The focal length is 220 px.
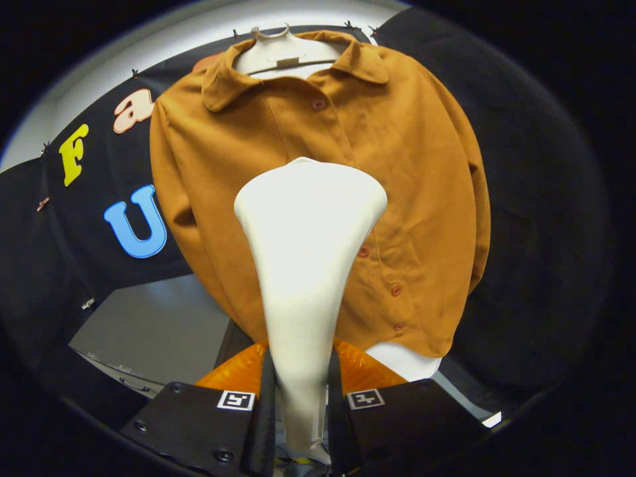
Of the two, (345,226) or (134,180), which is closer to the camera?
(345,226)

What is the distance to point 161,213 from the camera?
2.269 ft

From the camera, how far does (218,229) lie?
230mm

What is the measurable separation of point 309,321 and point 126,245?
3.378 ft

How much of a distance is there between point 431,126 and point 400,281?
22.5 centimetres

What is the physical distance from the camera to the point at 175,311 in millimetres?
311

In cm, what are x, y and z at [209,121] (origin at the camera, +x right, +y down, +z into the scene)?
(-11.9, -15.5, 18.9)

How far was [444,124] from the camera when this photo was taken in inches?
7.81

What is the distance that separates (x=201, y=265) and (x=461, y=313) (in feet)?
1.298

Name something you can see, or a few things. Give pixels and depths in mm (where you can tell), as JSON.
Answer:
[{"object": "white garment steamer", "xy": [307, 252], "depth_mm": 112}, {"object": "square black-and-white marker", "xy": [236, 401], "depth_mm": 55}, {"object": "grey panel", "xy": [152, 325], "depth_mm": 278}, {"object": "brown shirt", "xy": [404, 166], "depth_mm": 215}, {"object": "pale hanger", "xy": [285, 53]}]

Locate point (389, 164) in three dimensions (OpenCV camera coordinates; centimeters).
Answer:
(7.8, -9.2, 21.5)

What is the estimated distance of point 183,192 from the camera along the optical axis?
0.218m

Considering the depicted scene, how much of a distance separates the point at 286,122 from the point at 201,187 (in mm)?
125

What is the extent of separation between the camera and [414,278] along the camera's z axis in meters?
0.257

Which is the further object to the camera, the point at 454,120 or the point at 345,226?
the point at 454,120

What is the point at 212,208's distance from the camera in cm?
22.2

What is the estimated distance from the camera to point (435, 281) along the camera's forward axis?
258 millimetres

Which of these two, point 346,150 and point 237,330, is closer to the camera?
point 346,150
